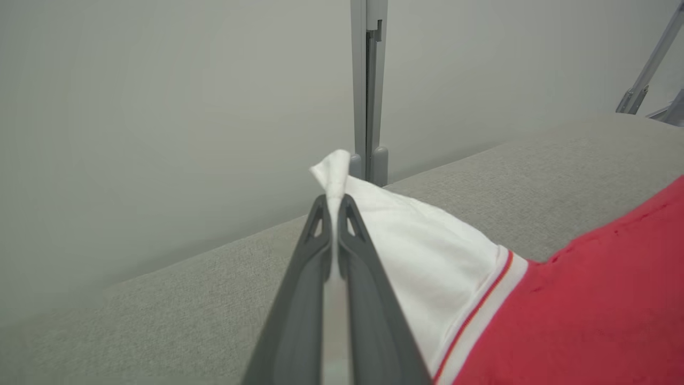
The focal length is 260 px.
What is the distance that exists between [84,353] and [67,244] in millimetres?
402

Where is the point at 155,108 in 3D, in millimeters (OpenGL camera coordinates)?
(-285, 121, -393)

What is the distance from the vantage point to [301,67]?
43.1cm

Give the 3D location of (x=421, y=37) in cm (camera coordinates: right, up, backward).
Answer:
(14.8, 27.3, -46.9)

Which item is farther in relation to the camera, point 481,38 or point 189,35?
point 481,38

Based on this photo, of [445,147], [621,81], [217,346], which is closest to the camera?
[217,346]

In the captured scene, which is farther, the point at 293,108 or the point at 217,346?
the point at 293,108

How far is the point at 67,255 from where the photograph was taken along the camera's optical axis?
45.3 cm

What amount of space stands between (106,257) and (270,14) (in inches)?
22.12

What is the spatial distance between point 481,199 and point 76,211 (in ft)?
2.110

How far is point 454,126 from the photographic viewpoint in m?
0.627

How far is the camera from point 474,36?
0.500 m

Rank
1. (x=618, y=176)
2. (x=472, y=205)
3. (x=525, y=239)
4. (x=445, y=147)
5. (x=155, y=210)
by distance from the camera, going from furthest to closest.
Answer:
(x=445, y=147) > (x=155, y=210) > (x=618, y=176) > (x=472, y=205) > (x=525, y=239)

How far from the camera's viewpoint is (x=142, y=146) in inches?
16.50

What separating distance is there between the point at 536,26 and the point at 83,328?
849 millimetres

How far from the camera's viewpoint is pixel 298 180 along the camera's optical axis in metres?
0.564

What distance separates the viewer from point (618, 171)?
31.9cm

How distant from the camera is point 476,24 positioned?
486 millimetres

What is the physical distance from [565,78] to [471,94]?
0.301 m

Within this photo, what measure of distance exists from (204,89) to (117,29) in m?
0.123

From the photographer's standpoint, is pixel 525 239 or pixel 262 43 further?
pixel 262 43

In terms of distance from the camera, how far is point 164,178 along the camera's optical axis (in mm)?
463

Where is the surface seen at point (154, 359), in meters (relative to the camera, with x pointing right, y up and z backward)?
(-0.135, -0.125, -0.182)
